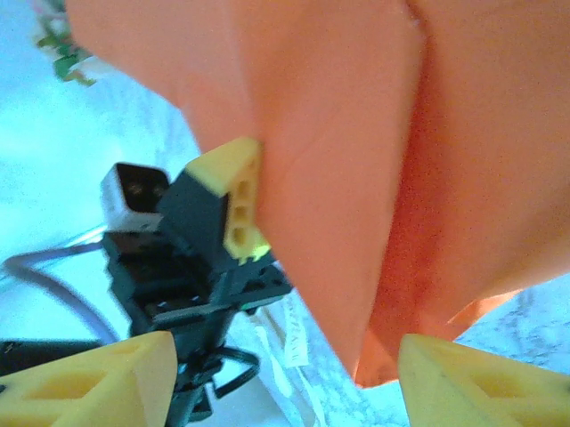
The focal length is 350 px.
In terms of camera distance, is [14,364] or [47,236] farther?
[47,236]

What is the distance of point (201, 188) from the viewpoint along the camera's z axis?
176 millimetres

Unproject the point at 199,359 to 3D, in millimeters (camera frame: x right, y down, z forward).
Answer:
(-49, 83, 202)

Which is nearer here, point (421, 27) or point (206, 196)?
point (421, 27)

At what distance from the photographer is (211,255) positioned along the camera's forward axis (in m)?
0.170

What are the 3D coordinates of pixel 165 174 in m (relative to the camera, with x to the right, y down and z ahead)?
(-0.088, -0.031, 0.258)

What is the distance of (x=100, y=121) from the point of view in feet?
2.162

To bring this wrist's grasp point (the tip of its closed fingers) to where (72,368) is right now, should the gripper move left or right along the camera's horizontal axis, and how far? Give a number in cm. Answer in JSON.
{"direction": "left", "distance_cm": 4.4}

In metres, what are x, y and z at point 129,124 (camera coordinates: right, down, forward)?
(-0.241, -0.142, 0.542)

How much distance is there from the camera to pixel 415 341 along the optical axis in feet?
0.276

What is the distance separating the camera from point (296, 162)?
165 millimetres

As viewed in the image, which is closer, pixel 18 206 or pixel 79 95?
pixel 79 95

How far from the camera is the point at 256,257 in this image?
18.9 cm

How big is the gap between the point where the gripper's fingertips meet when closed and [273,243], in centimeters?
9.1

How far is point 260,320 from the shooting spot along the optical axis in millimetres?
471

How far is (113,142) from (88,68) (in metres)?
0.337

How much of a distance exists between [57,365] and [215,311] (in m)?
0.118

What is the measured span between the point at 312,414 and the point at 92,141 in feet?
2.057

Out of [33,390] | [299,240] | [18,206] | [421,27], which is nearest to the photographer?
[33,390]

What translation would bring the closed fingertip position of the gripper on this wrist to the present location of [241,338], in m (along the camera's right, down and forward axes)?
(-0.080, 0.189, 0.550)

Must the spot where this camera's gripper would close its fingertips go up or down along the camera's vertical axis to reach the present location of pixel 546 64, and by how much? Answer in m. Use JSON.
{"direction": "up", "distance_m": 0.076}

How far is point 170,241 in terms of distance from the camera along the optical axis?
0.648 feet

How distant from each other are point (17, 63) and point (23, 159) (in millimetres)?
183

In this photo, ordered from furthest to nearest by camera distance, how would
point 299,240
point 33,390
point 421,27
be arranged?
point 299,240, point 421,27, point 33,390

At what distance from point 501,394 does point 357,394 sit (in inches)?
11.09

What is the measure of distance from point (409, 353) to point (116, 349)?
70 millimetres

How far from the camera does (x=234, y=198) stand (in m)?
0.175
